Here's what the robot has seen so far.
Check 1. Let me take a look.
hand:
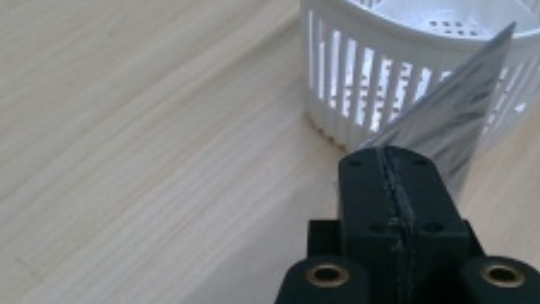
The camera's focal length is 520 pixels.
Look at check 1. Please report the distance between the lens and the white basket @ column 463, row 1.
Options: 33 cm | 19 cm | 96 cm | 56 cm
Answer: 33 cm
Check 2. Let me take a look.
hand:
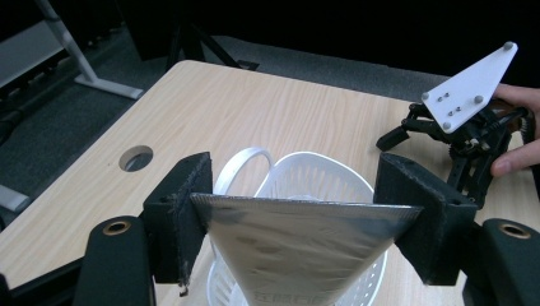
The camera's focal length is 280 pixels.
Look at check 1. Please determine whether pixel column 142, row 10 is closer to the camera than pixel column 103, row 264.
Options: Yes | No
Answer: No
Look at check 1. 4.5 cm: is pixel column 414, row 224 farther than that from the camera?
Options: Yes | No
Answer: Yes
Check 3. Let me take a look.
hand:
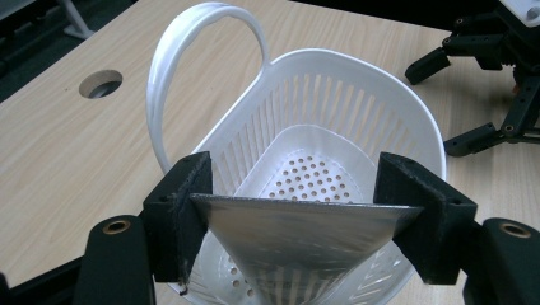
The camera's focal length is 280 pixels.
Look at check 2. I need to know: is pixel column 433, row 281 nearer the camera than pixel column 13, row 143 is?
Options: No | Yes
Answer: Yes
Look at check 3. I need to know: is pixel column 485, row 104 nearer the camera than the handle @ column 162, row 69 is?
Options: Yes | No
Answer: No
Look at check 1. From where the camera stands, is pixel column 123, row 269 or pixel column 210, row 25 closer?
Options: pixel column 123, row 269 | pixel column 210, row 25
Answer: pixel column 123, row 269
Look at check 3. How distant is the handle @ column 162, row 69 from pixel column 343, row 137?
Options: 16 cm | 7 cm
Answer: 16 cm
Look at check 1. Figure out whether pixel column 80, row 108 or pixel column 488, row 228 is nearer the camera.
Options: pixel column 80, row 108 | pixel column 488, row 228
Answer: pixel column 488, row 228
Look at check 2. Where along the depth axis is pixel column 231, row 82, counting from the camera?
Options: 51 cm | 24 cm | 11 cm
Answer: 51 cm
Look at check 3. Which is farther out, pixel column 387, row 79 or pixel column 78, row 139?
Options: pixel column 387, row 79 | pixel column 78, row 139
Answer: pixel column 78, row 139
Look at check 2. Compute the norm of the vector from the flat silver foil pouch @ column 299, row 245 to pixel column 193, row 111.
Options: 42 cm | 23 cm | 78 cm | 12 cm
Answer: 42 cm
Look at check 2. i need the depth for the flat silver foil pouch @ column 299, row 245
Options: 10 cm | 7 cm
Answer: 7 cm
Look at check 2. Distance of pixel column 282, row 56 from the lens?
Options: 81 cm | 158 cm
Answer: 158 cm
